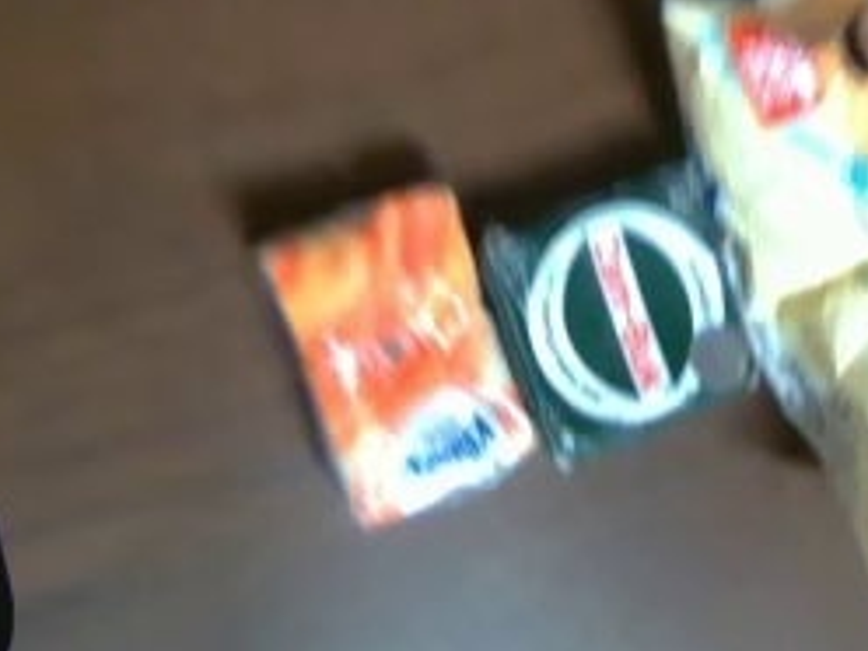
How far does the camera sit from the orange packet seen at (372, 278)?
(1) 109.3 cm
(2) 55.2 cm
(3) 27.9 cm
3

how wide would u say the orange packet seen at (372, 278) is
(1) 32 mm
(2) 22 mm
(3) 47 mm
3

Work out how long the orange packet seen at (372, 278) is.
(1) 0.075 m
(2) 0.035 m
1

